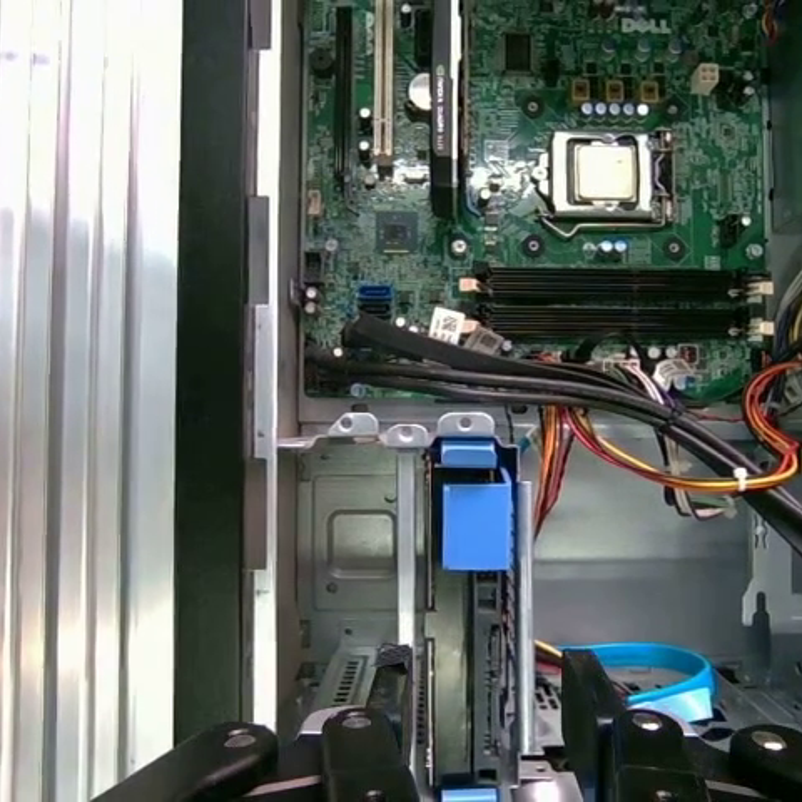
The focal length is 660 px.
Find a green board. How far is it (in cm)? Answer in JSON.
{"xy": [515, 37], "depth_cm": 34.8}
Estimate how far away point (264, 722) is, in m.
0.187
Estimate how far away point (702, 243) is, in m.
0.349
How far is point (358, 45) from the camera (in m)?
0.343
